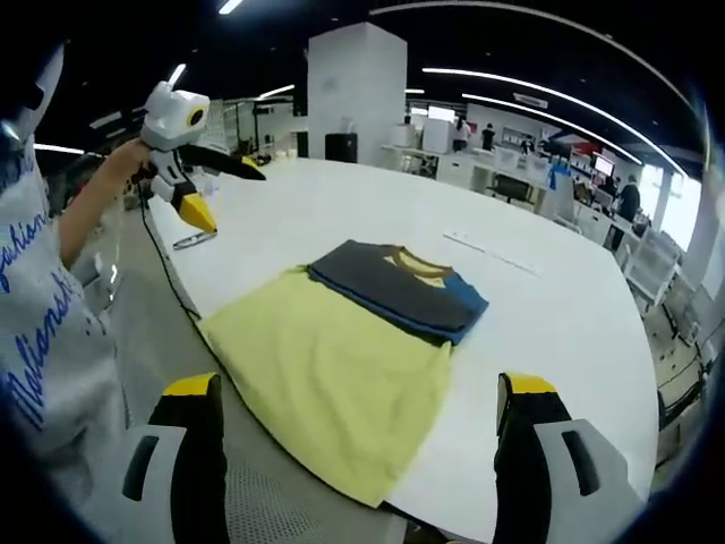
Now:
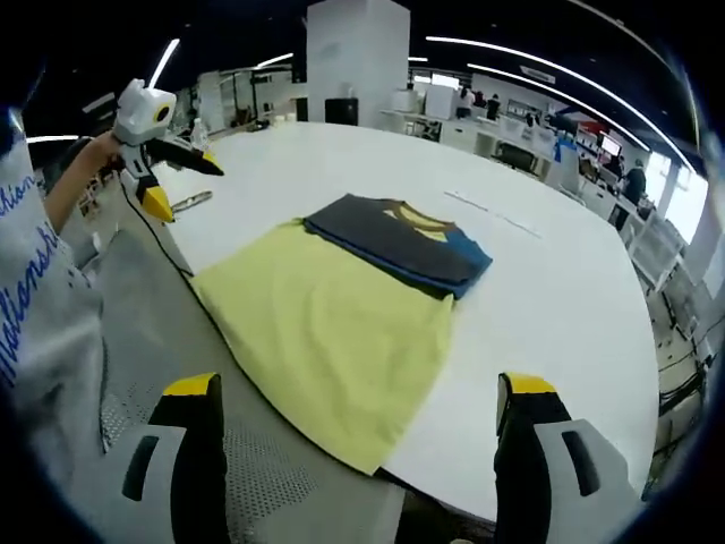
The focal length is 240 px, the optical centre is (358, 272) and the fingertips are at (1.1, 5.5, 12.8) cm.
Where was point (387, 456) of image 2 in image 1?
[390, 491]
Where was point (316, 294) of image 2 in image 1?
[321, 343]
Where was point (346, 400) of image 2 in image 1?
[351, 443]
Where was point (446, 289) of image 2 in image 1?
[444, 336]
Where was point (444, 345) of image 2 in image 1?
[443, 389]
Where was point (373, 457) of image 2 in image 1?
[376, 491]
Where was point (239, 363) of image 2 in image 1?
[247, 405]
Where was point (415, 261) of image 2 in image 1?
[414, 309]
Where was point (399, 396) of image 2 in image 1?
[401, 437]
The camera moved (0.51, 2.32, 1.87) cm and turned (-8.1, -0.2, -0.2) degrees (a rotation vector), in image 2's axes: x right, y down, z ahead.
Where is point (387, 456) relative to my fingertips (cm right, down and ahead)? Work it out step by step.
In image 1: (390, 491)
Lens distortion: too large to triangulate
Depth ≈ 17.2 cm
Right of the camera ≈ 2.6 cm
Down from the camera ≈ 17.0 cm
Offset = (right, down, depth) - fingertips = (2.6, 17.0, 17.2) - (1.1, 5.5, 12.8) = (1.5, 11.5, 4.4) cm
Would the fingertips close on that exact spot? no
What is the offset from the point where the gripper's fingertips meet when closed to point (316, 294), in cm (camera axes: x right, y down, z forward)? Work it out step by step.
In image 1: (321, 343)
Lens distortion: too large to triangulate
Depth ≈ 31.9 cm
Right of the camera = (x - centre x) × depth / focal length = (316 - 358) × 31.9 / 240 = -5.6 cm
Down from the camera = (y - centre y) × depth / focal length = (294 - 272) × 31.9 / 240 = 2.9 cm
Offset = (right, down, depth) - fingertips = (-5.6, 2.9, 31.9) - (1.1, 5.5, 12.8) = (-6.7, -2.6, 19.1) cm
Would the fingertips close on that exact spot? no
